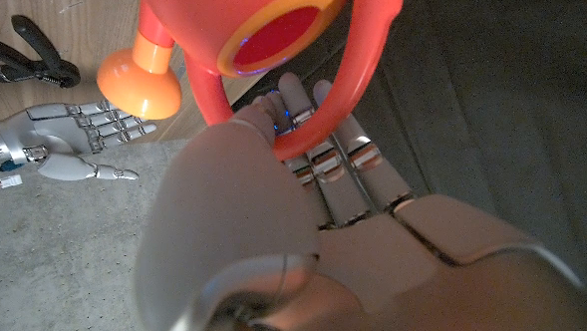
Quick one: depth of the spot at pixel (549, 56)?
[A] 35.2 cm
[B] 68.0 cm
A
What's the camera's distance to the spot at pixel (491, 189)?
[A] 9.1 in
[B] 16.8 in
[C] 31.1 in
B
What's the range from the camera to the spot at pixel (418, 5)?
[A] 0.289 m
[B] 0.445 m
B
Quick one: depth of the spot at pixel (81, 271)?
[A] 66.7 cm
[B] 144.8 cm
A
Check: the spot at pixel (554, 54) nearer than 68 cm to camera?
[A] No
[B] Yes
B
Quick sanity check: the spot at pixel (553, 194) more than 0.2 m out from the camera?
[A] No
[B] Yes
B
